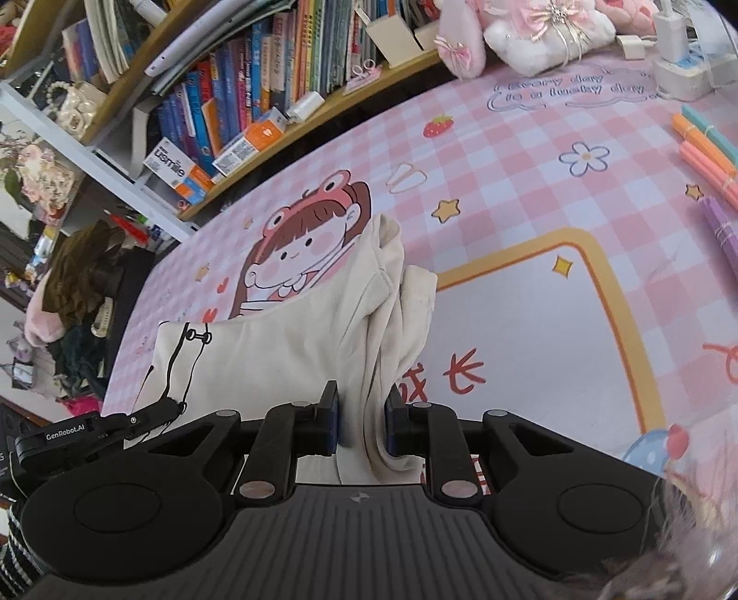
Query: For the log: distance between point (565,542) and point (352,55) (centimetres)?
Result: 58.1 centimetres
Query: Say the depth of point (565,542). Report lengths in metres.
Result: 0.038 metres
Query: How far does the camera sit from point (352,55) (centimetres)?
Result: 42.9 centimetres
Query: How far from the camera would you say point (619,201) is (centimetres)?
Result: 17.6 centimetres
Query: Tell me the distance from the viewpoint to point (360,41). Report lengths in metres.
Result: 0.410 metres
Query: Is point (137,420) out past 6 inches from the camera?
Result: yes
